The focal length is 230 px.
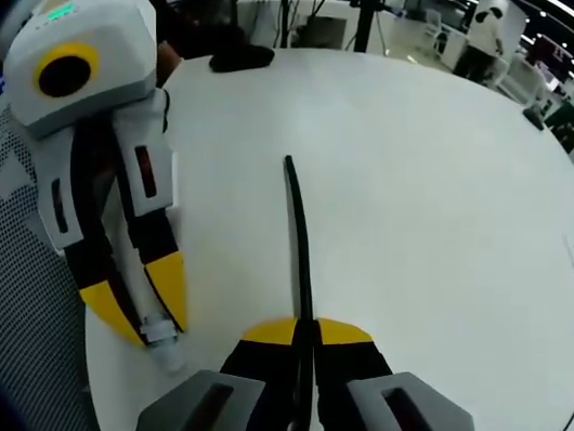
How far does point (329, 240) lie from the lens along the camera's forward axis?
0.490 ft

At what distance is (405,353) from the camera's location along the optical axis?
0.355 feet

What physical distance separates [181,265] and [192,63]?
384 millimetres

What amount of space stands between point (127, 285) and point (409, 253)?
20.1cm

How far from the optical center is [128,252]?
0.14 meters

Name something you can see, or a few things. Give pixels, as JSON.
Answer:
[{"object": "black cable", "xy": [301, 232]}]

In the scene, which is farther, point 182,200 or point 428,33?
point 428,33

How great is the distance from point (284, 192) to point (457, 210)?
0.507 ft

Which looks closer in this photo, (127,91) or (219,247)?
(127,91)

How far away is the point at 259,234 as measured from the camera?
151mm

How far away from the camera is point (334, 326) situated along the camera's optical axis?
9.3 cm

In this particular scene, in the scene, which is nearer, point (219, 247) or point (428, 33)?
point (219, 247)

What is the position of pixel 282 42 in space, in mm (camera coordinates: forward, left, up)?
(1120, 44, 1060)

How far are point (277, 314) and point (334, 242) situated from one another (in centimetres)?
6.0

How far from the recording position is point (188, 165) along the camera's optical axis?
0.18 metres

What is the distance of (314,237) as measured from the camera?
0.493 ft

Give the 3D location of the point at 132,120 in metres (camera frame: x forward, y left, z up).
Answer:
(0.088, 0.078, 0.046)

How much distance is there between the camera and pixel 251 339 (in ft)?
0.26
